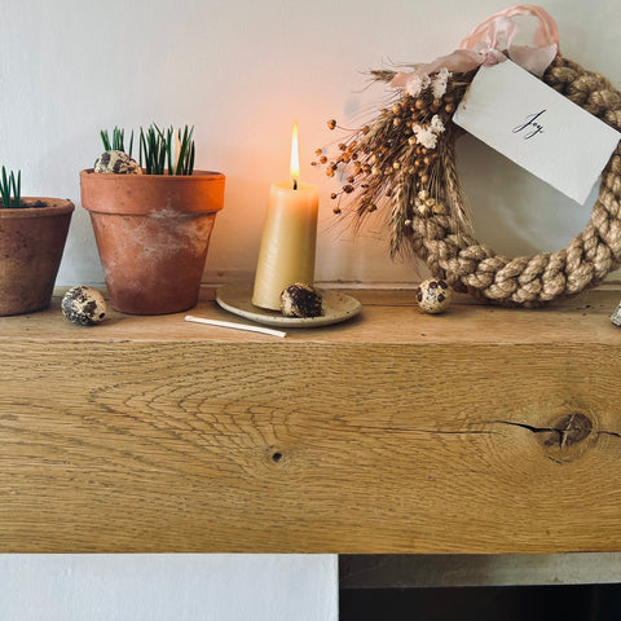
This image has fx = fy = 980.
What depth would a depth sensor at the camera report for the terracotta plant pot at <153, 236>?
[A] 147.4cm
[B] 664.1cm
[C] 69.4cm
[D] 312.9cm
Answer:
C
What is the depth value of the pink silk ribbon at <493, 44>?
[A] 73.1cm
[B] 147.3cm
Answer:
A
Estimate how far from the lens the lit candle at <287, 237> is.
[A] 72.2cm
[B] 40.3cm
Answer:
A
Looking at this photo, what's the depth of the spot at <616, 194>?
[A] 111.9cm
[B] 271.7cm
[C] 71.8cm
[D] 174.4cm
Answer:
C
